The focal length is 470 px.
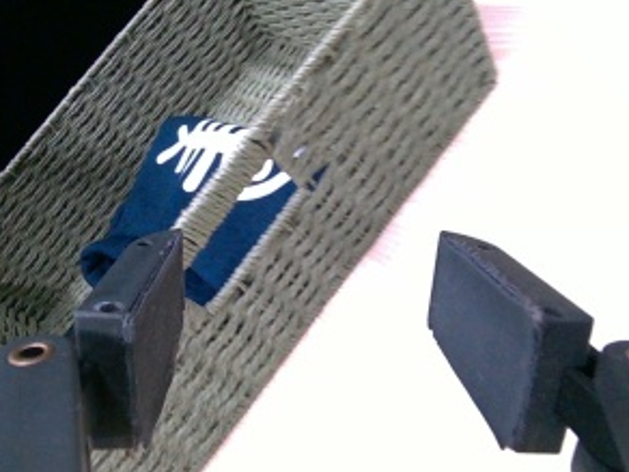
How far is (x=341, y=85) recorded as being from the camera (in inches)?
9.38

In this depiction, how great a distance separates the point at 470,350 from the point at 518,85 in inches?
10.58

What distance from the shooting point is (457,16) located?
27.4 centimetres

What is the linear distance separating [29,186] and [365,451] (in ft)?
1.125

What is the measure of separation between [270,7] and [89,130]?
0.201 m

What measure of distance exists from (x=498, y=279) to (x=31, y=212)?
0.419 metres

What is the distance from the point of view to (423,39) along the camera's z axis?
0.263 m

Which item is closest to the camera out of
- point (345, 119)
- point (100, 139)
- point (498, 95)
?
point (345, 119)

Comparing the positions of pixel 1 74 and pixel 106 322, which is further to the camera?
pixel 1 74

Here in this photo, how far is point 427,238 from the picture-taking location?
287 millimetres

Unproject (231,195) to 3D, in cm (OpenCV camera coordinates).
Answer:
(-3.9, -1.9, 21.7)

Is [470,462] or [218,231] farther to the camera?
[218,231]

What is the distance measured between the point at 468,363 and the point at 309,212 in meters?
0.171

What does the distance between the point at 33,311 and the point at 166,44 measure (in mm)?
284

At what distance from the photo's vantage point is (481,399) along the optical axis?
0.088 metres

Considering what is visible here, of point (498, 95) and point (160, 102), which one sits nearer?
point (498, 95)

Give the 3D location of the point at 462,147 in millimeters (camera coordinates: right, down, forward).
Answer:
(92, -56, 308)

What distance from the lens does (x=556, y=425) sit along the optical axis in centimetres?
7.7

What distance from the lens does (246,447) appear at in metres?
0.273

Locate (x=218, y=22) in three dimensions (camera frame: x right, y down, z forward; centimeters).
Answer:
(-9.3, -20.6, 43.9)

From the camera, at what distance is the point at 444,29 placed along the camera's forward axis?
27.1 cm

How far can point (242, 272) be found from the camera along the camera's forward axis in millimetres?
242

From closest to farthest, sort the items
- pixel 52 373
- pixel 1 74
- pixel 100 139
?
1. pixel 52 373
2. pixel 100 139
3. pixel 1 74
